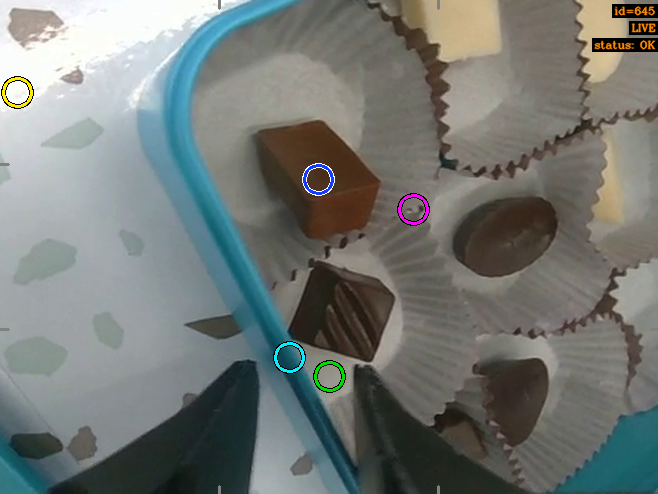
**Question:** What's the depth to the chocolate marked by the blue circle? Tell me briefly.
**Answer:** It's roughly 5.9 inches from the lens.

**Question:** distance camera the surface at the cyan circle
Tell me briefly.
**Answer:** Depth: 5.4 inches.

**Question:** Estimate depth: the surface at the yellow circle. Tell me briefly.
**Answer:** Roughly 5.8 inches.

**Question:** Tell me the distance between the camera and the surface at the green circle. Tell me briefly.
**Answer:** Somewhere near 7.3 inches.

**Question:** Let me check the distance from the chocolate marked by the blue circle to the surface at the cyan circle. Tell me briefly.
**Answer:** Roughly 1.8 inches.

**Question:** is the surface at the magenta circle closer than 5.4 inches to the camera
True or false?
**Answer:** False.

